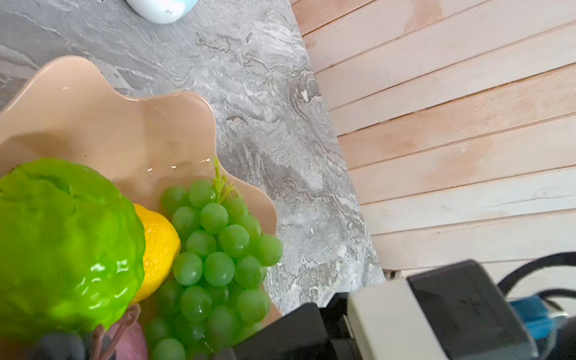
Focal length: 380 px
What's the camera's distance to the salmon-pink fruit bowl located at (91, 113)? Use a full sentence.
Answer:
The salmon-pink fruit bowl located at (91, 113) sits 18.6 cm from the camera.
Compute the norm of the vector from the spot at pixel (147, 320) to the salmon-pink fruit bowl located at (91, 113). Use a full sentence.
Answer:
The straight-line distance between the spot at pixel (147, 320) and the salmon-pink fruit bowl located at (91, 113) is 11.8 cm.
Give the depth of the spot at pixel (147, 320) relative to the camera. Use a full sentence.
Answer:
Relative to the camera, the spot at pixel (147, 320) sits at a depth of 21.7 cm.
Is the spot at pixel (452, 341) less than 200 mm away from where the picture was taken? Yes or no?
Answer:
yes
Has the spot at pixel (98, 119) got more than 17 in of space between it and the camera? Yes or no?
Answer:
no
